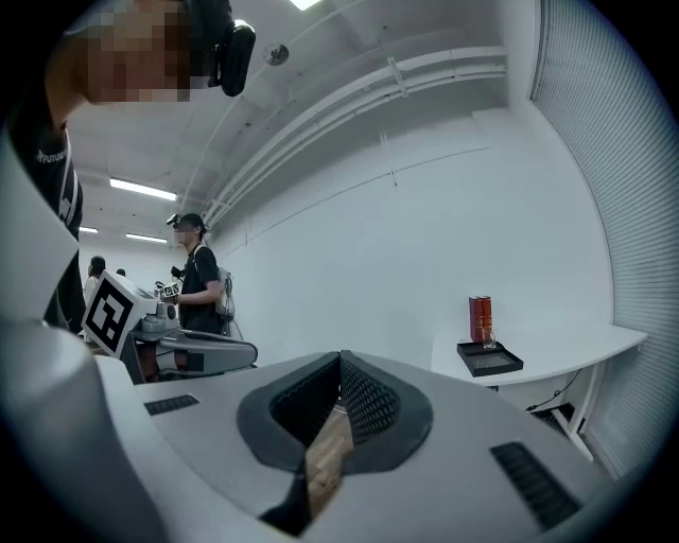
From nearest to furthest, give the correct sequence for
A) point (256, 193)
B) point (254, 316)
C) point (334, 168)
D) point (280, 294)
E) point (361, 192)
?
point (361, 192), point (334, 168), point (280, 294), point (254, 316), point (256, 193)

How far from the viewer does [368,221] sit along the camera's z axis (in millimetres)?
1320

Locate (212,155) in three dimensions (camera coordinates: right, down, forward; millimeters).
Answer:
(-2189, -2014, 1969)

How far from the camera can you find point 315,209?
166.4 centimetres

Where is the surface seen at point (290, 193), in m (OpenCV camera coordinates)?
(-0.649, -1.032, 1.941)

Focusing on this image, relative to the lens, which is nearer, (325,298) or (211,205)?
(325,298)

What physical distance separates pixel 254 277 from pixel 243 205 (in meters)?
1.57

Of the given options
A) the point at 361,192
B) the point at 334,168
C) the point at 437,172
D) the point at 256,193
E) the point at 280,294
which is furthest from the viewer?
the point at 256,193

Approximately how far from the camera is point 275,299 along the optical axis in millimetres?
1906

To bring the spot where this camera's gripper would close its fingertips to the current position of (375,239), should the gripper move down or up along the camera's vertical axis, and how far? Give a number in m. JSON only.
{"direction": "up", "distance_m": 0.320}

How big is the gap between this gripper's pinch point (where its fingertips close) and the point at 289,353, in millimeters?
1941

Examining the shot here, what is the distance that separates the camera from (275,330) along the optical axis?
1878 millimetres

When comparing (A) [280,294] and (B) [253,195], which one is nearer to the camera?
(A) [280,294]

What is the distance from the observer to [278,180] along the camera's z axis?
213.3cm

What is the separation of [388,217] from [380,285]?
1.806 ft

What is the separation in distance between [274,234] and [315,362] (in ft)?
7.17

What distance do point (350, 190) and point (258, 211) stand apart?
1.70 meters

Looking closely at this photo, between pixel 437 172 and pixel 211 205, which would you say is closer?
pixel 437 172

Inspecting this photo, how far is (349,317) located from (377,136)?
71.03 inches

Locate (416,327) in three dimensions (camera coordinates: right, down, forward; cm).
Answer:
(55.1, 39.8, 105.2)

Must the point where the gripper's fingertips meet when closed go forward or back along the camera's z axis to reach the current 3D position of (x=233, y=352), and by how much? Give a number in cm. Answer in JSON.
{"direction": "forward", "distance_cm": 3.8}

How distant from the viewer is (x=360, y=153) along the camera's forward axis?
1418 millimetres

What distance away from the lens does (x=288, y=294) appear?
1782 millimetres

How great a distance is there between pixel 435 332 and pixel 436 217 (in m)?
0.82

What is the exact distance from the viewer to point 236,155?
190.9 centimetres

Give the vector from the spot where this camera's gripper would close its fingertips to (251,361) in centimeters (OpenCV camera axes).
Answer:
(-9.5, 5.1, 5.3)

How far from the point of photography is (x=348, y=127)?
152.7 centimetres
